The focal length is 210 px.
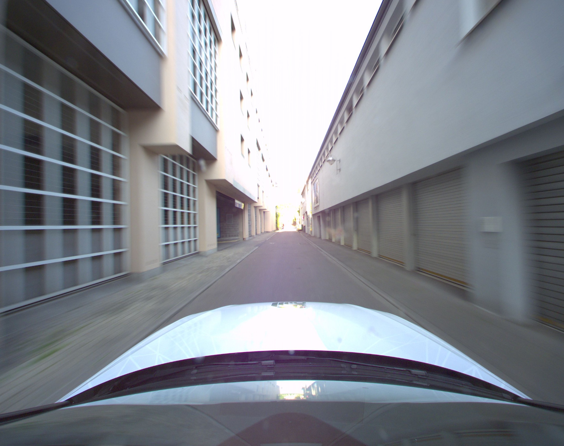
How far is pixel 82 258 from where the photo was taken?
4.41 m

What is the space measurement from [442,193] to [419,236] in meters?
1.52

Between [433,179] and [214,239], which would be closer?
[433,179]

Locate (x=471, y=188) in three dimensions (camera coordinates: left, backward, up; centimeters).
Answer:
(-323, -367, 57)

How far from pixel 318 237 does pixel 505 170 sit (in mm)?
19172

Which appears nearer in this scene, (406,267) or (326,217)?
(406,267)

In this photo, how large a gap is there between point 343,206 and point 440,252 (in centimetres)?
931

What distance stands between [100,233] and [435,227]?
27.0ft

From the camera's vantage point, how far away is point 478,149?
3.51m

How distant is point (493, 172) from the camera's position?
327 centimetres

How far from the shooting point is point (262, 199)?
2536 centimetres

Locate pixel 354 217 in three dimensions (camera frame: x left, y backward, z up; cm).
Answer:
(-383, -1177, 23)

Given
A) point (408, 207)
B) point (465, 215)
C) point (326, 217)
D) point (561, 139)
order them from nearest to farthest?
point (561, 139) < point (465, 215) < point (408, 207) < point (326, 217)

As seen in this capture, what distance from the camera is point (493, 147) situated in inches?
129

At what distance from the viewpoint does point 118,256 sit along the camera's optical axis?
5.38 m

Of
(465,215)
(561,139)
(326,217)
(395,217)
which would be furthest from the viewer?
(326,217)

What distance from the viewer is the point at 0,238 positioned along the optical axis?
2139 millimetres

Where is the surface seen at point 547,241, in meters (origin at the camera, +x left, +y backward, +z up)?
(-3.65, -2.94, -0.27)

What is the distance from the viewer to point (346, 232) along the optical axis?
1391cm

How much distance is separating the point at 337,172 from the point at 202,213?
782cm

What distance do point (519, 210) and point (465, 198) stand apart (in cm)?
71

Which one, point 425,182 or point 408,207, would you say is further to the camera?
point 408,207

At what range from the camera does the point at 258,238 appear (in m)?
22.3
